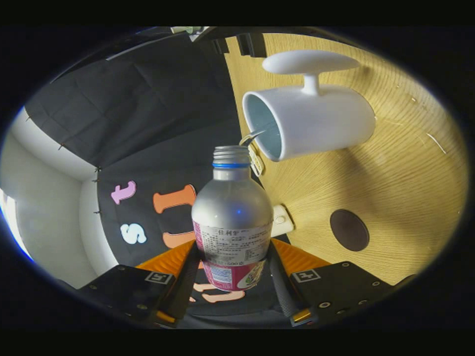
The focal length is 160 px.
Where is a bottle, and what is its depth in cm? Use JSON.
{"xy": [231, 213], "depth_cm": 9.8}
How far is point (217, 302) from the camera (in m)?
0.795
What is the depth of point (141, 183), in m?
1.036
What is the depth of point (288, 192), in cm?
42.6
